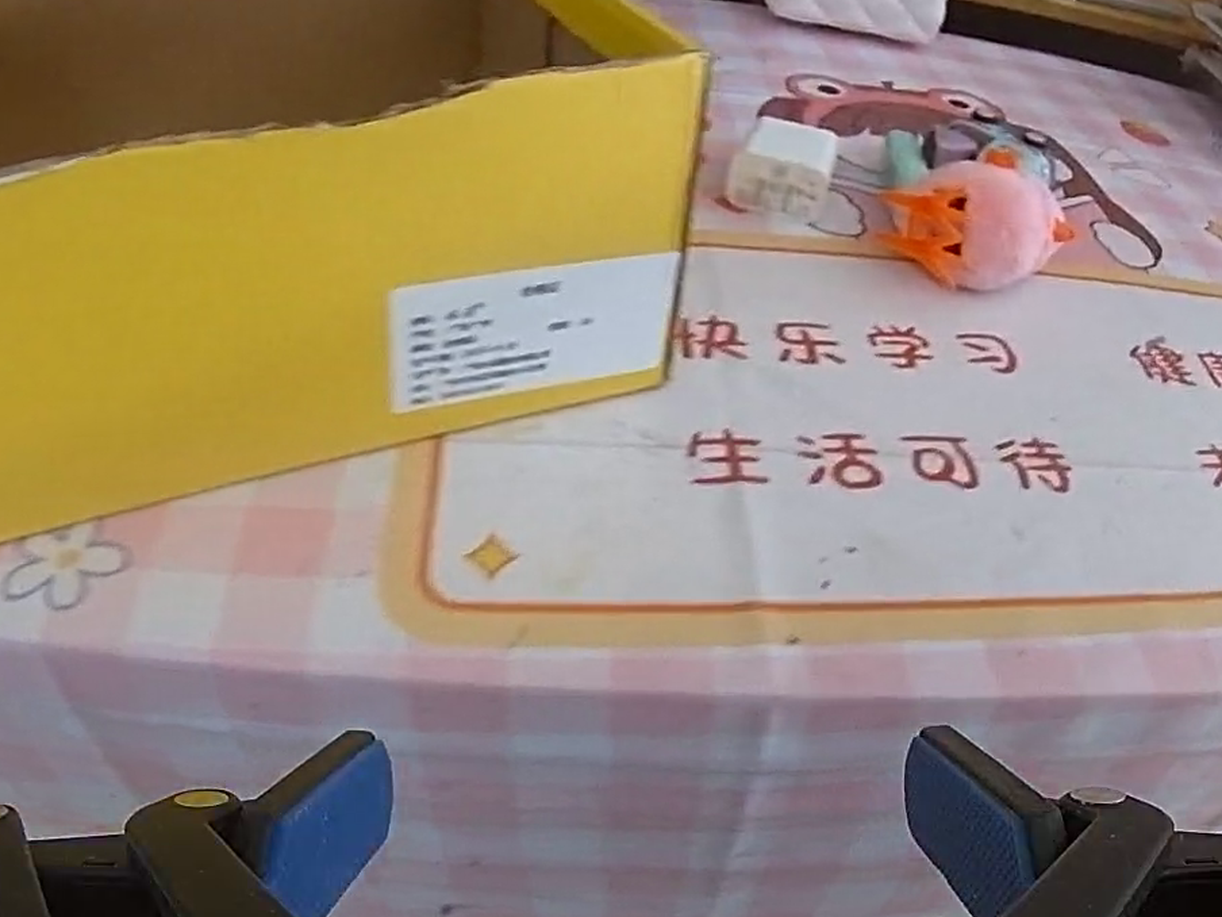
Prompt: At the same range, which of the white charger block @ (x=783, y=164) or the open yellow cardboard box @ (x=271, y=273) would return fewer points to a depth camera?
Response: The white charger block

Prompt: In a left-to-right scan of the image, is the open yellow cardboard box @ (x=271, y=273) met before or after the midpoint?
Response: Before

